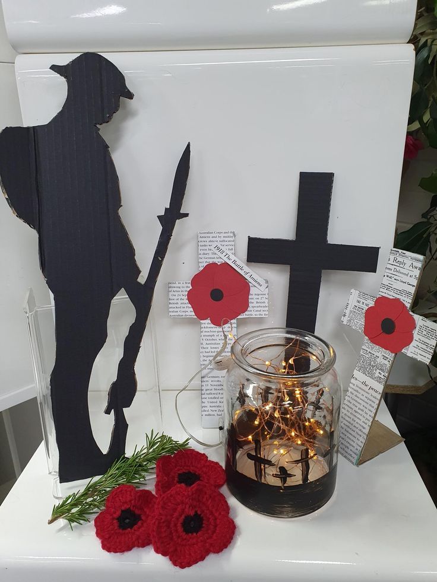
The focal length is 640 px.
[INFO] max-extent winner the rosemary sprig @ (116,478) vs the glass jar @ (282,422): The glass jar.
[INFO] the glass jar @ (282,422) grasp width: 10.2 centimetres.
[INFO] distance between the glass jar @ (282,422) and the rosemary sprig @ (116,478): 15.7 centimetres.
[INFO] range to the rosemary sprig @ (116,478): 56.7 centimetres.
